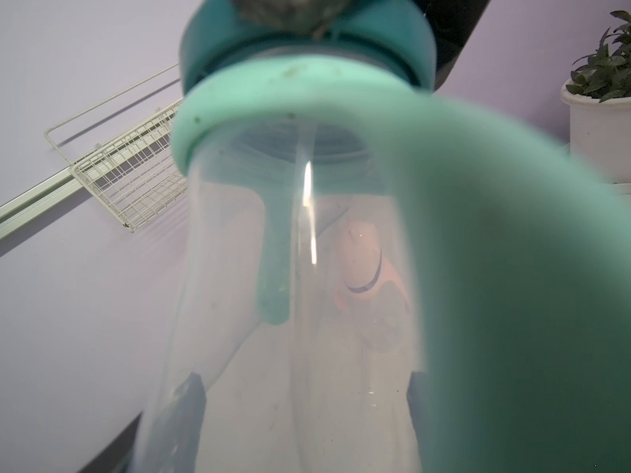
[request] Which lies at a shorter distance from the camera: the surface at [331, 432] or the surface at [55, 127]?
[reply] The surface at [331, 432]
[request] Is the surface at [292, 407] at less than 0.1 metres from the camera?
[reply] Yes
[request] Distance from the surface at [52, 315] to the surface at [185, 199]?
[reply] 0.254 metres
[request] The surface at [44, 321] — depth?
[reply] 0.391 metres
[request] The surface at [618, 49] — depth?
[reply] 0.381 metres
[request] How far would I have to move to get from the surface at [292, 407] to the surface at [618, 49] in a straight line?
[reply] 0.606 metres
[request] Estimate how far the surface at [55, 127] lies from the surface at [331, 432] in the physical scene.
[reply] 0.499 metres
